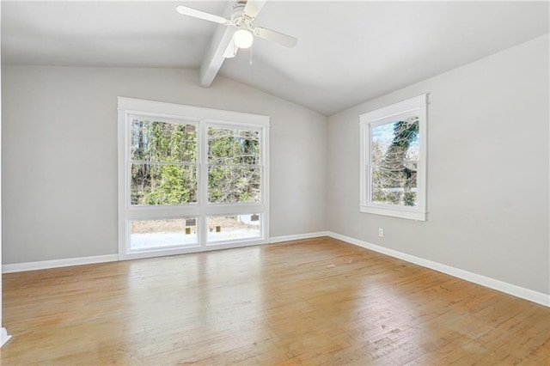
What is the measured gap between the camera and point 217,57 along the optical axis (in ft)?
11.0

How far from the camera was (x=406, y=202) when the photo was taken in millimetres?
3904

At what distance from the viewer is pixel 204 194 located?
14.4 ft

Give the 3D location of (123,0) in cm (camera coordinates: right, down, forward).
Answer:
(-146, -175, 248)

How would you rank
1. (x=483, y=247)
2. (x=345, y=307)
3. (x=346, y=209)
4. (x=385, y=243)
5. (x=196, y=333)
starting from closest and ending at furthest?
(x=196, y=333) → (x=345, y=307) → (x=483, y=247) → (x=385, y=243) → (x=346, y=209)

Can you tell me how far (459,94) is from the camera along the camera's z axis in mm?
3146

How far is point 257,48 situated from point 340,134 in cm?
238

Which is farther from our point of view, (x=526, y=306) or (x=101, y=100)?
(x=101, y=100)

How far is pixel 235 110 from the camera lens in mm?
4625

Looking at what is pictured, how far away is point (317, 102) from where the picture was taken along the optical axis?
4902 millimetres

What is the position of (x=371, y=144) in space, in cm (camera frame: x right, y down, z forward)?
(169, -67, 453)

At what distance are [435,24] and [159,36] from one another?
3.09 m

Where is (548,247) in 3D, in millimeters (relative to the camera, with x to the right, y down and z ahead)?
(2632, 616, 2484)

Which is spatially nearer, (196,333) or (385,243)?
(196,333)

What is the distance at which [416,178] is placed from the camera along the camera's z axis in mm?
3729

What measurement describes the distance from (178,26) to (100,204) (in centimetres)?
265

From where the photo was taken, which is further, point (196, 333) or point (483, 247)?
point (483, 247)

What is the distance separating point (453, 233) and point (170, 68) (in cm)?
470

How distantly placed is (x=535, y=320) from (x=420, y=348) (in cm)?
125

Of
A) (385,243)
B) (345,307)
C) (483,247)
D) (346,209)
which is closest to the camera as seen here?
(345,307)

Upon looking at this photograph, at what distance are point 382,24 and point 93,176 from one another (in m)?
4.16

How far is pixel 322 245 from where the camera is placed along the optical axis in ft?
15.6

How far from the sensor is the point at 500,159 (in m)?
2.79
